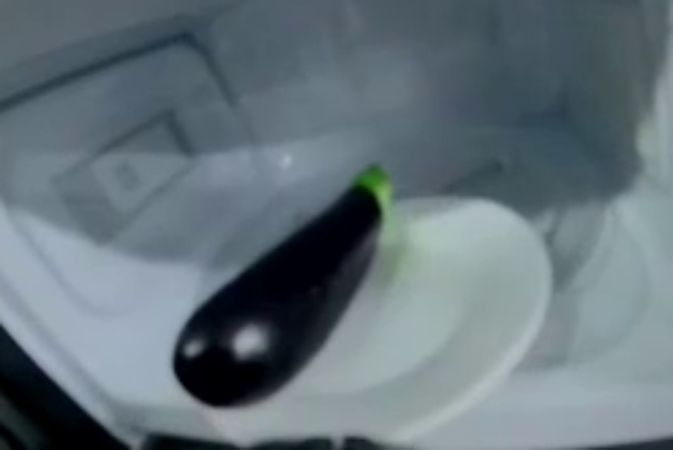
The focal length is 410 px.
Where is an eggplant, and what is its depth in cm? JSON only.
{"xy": [282, 306], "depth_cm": 14.4}
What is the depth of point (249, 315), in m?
0.14
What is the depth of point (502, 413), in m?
0.13
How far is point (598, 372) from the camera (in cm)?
11.5
